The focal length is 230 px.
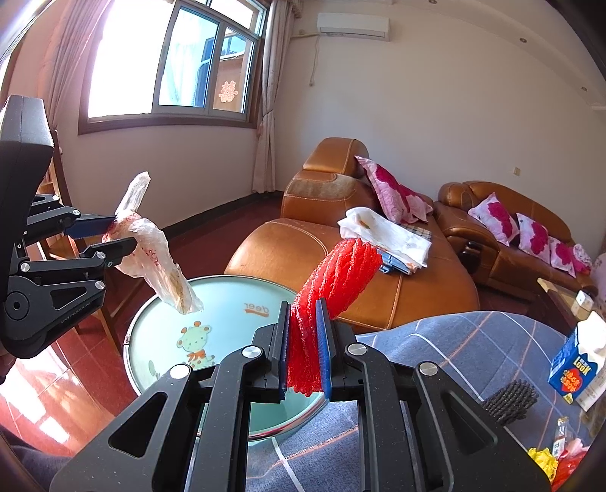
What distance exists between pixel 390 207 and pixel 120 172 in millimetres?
1645

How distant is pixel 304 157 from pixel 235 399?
2.690m

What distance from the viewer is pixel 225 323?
327 mm

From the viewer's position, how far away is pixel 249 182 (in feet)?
8.102

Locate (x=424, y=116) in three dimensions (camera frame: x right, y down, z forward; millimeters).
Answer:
(1311, -1382, 1912)

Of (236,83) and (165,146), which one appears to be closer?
(165,146)

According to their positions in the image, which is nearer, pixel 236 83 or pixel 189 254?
pixel 189 254

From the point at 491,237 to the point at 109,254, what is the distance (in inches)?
78.27

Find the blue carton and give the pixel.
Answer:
(573, 369)

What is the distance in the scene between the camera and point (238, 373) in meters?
0.064

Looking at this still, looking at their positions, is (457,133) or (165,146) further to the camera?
(457,133)

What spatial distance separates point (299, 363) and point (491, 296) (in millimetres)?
1999

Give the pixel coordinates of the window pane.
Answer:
(227, 91)

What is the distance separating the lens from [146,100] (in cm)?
105.2

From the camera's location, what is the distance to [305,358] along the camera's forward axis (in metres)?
0.102

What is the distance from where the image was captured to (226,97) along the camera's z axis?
1885 millimetres

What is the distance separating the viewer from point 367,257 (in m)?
0.143

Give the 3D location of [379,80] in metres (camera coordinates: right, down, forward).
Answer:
(0.851, -1.796, 1.924)

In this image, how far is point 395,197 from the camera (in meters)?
1.290

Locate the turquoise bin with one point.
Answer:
[227,302]
